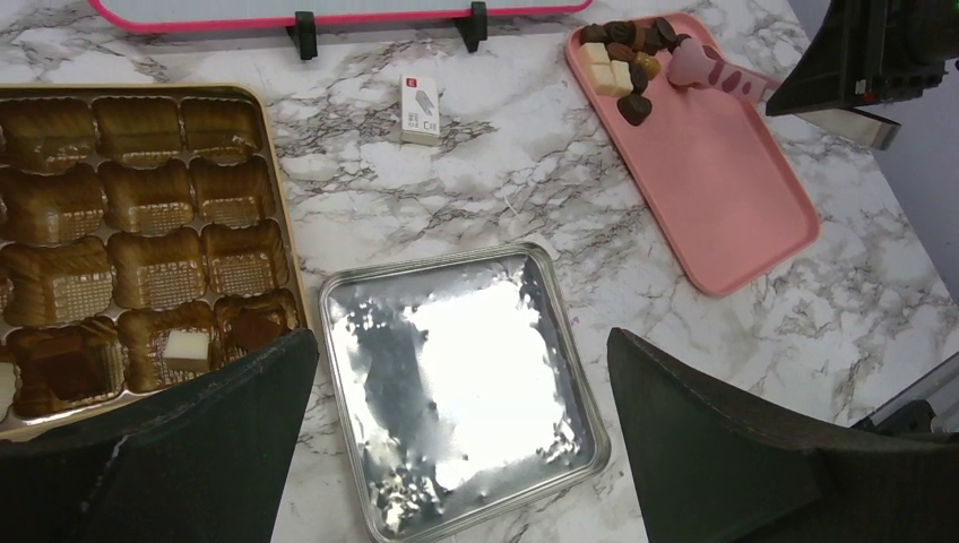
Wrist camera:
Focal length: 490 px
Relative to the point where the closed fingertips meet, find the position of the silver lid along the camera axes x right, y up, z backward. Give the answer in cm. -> (1.7, -12.0, -19.4)
